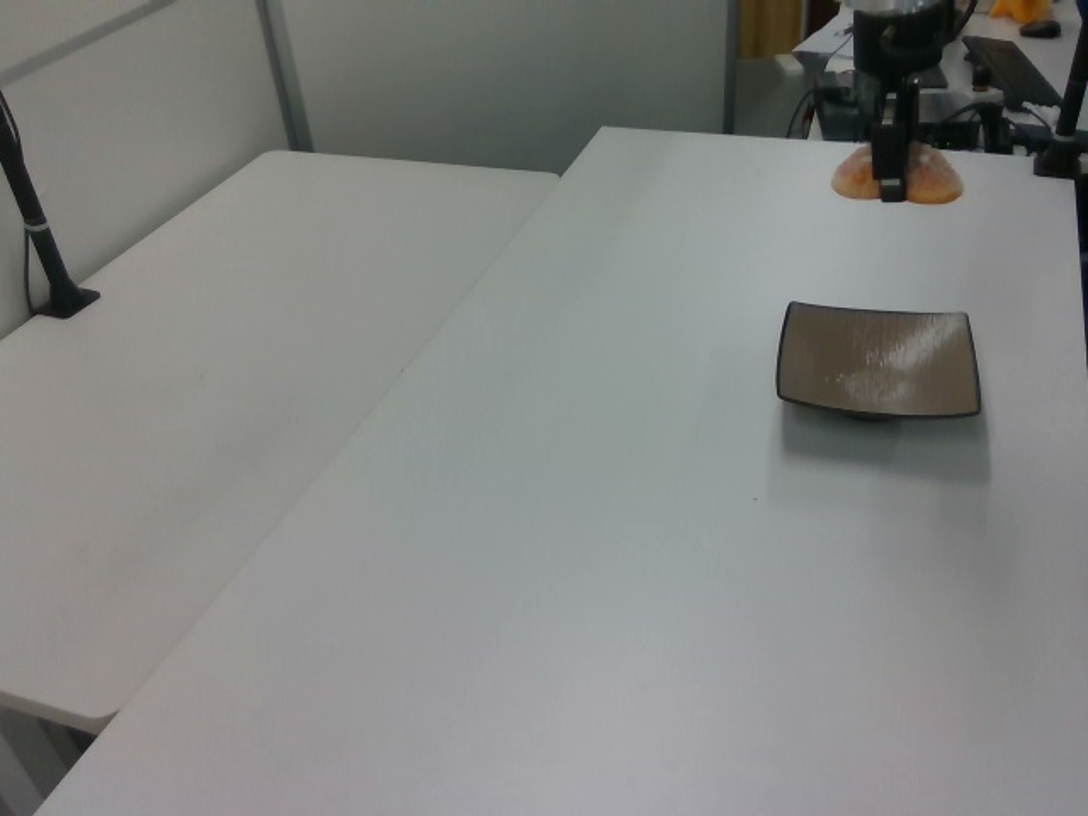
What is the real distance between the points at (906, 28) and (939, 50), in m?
0.046
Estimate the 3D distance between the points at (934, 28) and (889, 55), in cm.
4.2
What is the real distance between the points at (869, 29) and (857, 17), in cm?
2.8
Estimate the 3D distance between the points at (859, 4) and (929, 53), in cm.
7.5
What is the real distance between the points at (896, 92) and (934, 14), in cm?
6.8
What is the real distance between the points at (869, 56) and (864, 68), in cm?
1.3
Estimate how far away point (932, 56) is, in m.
0.897
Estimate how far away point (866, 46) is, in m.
0.903
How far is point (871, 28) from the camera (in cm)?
89.1
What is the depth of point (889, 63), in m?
0.897
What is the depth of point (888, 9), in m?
0.880
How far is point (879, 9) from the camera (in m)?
0.884
